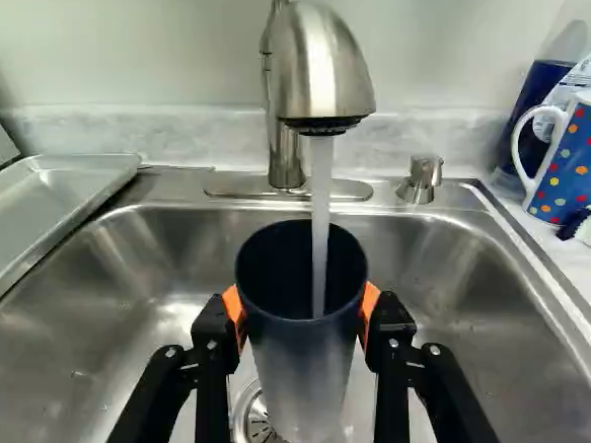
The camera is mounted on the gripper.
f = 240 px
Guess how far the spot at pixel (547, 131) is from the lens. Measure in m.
0.288 m
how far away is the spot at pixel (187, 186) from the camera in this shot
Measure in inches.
15.7 in
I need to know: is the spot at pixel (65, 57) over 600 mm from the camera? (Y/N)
N
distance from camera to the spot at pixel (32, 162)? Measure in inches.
17.3 in
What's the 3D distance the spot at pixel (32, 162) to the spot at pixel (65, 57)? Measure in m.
0.193 m
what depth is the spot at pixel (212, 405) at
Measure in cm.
9.0 cm
